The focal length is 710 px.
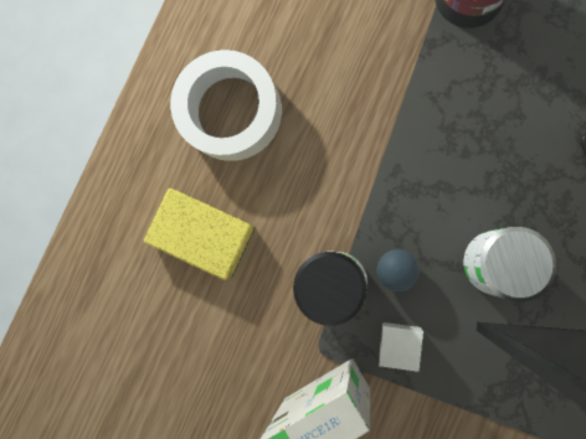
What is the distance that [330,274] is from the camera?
0.64 metres

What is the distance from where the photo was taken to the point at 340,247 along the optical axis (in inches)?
29.88

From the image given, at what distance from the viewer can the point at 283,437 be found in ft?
1.89

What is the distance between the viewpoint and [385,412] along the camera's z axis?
29.35 inches

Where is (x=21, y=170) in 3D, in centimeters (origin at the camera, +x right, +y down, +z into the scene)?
(-59.6, -10.9, 157.7)

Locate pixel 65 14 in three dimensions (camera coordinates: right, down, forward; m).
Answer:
(-0.512, -0.462, 1.585)

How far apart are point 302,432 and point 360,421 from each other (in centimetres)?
4.7

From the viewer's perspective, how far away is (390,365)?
70.6 cm

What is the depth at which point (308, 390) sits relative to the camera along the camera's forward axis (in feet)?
2.33

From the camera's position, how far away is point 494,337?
22.14 inches

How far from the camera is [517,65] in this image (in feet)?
2.44

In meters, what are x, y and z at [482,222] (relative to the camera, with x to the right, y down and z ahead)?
(0.200, 0.003, 0.741)

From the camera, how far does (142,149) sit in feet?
2.59
